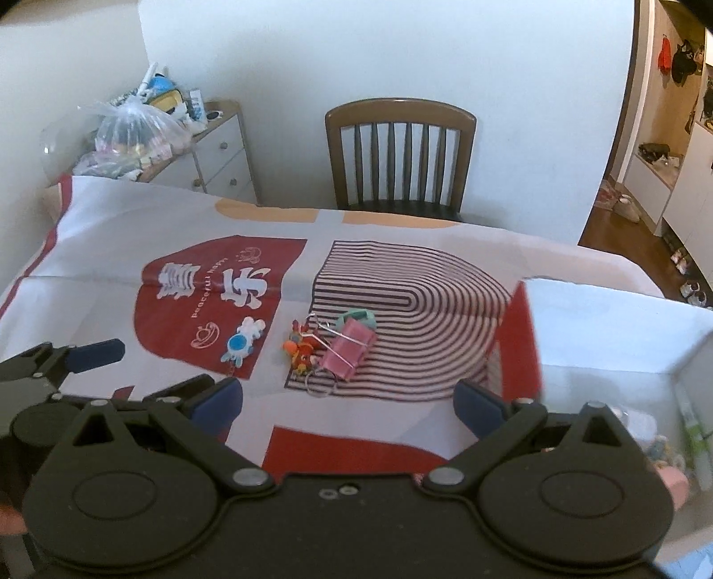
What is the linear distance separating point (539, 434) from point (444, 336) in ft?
0.820

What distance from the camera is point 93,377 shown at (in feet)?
0.997

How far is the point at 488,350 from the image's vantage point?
291mm

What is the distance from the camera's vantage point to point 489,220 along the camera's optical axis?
3.668 feet

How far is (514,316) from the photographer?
0.226m

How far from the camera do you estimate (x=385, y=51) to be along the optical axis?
2.472ft

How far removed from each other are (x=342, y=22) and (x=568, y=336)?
0.975 m

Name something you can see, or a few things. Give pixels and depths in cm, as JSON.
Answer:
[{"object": "pink binder clip", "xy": [350, 348], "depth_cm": 29.0}, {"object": "plastic bag", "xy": [133, 133], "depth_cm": 59.2}, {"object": "wooden chair", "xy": [398, 156], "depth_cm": 99.5}]

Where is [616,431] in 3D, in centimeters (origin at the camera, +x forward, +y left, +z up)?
(6.1, -7.0, -3.3)

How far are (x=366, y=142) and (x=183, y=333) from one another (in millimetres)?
860

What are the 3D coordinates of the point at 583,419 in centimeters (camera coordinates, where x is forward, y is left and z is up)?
(6.9, -6.3, -3.1)

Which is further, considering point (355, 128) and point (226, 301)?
point (355, 128)

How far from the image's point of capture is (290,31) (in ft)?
2.406

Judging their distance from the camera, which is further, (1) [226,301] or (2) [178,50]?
(2) [178,50]

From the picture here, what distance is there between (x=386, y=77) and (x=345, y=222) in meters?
0.671

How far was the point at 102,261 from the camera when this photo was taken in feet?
1.452

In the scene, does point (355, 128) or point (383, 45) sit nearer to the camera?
point (383, 45)

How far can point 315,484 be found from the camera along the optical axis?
5.5cm
